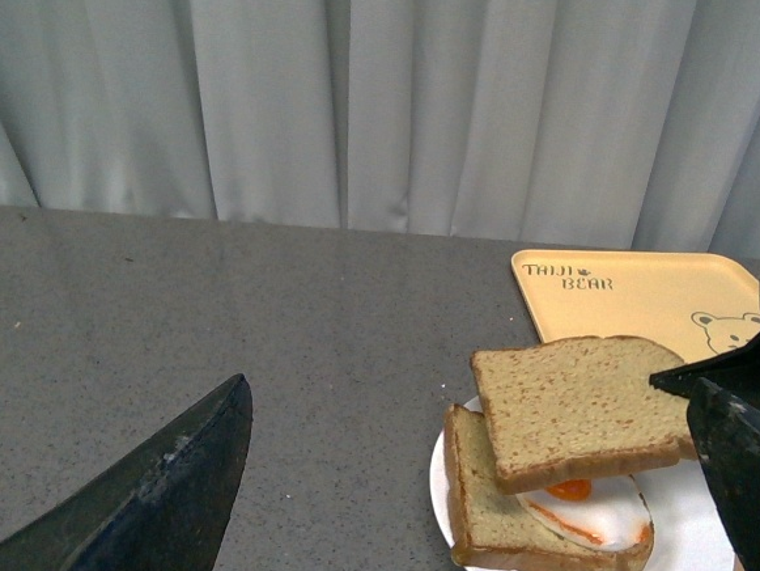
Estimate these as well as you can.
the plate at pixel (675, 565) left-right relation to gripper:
right
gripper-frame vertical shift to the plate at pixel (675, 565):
down by 24.3 cm
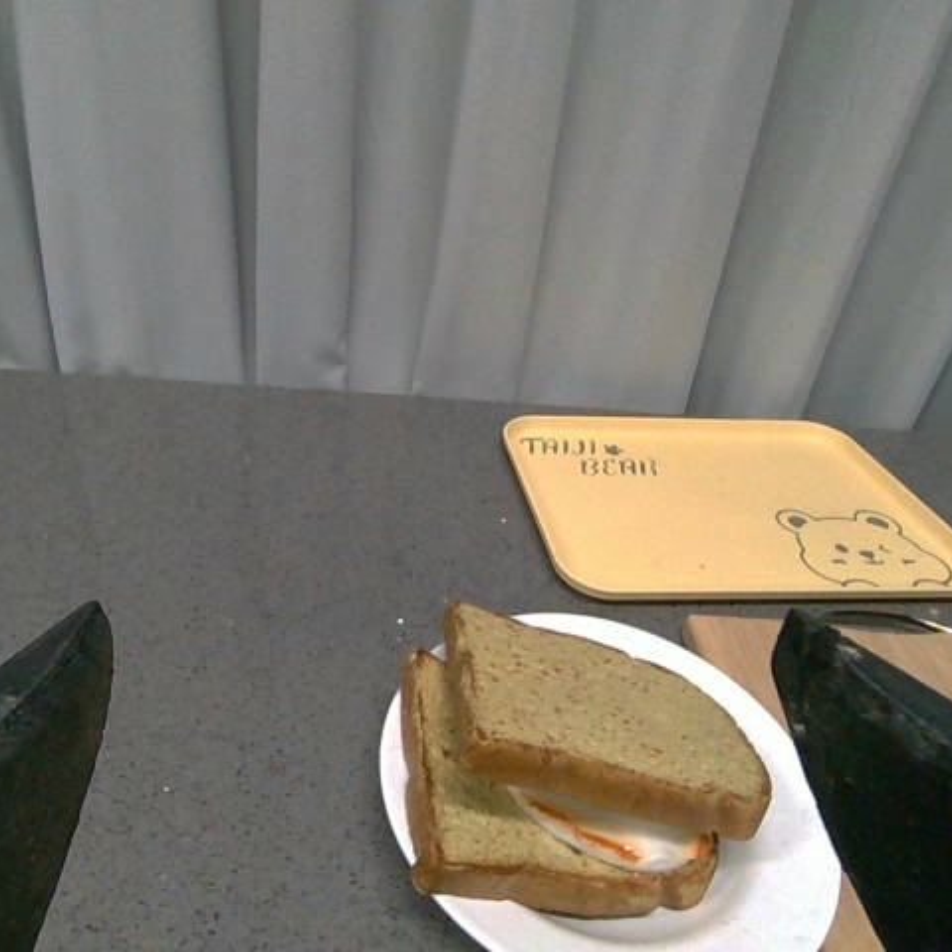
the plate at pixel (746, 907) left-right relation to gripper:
right
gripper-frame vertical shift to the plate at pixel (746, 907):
down by 24.6 cm
